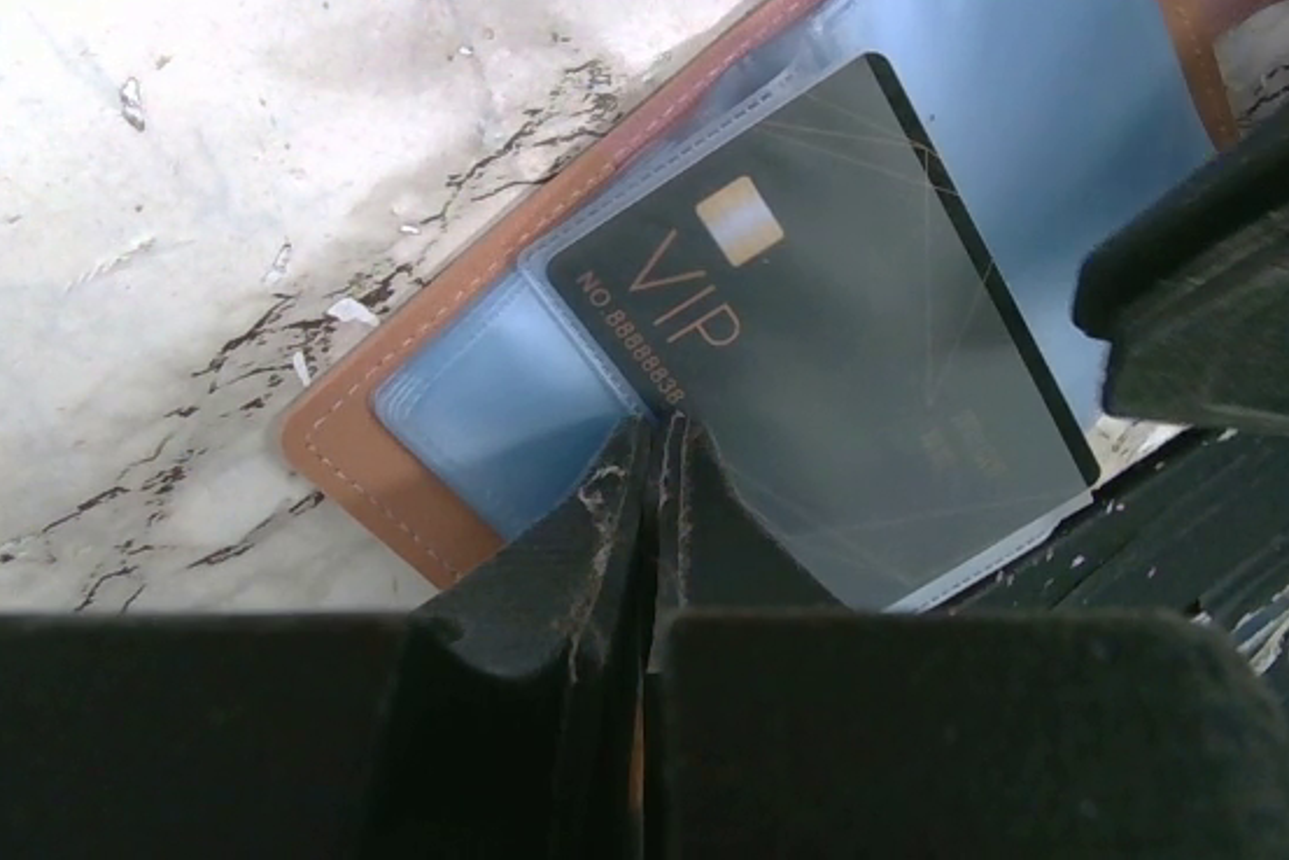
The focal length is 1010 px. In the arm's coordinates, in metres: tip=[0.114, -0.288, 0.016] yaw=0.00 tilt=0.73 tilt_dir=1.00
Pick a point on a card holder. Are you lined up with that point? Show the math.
Card holder: at (1008, 8)
Where the gripper would land, going straight down: (641, 422)
Error right in the image ≈ 0.059 m
Error up in the image ≈ 0.062 m
Image right, in the arm's axes = (cos(yaw), sin(yaw)) = (cos(0.00), sin(0.00)) = (1.000, 0.000)
Image up, in the arm's axes = (-sin(yaw), cos(yaw)) = (0.000, 1.000)
Move = error right × image right + error up × image up = 0.059 × (1.000, 0.000) + 0.062 × (0.000, 1.000) = (0.059, 0.062) m
New position = tip + move = (0.114, -0.288) + (0.059, 0.062) = (0.173, -0.226) m
Length of the move = √(0.059² + 0.062²) = 0.086 m
Lined up (within 0.02 m)? 0.086 ≥ 0.02, so no
